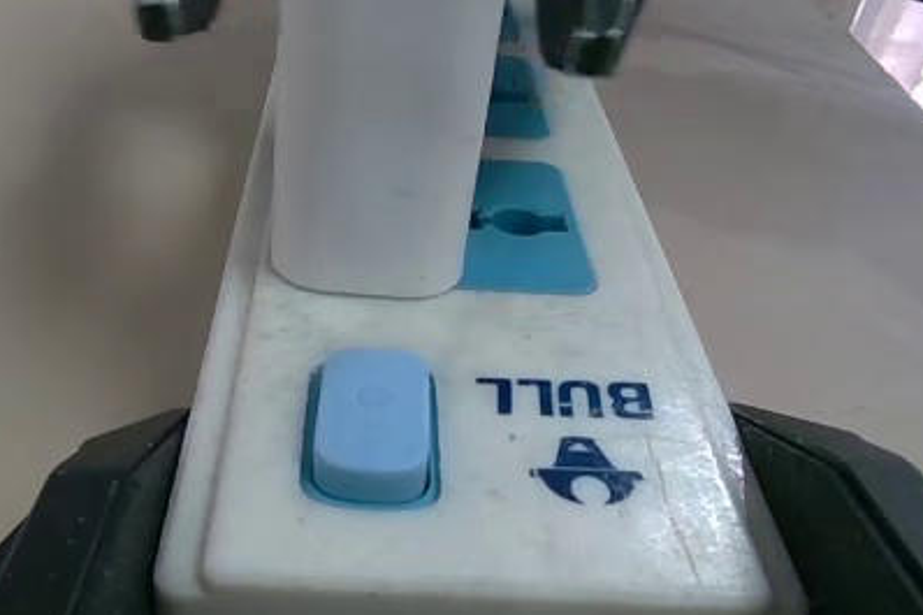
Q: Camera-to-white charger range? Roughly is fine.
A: It's roughly 0.09 metres from the lens.
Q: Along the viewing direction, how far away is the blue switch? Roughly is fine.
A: Its depth is about 0.09 metres.
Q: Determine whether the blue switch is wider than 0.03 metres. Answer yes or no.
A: no
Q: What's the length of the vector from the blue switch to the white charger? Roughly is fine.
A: That's roughly 0.04 metres.
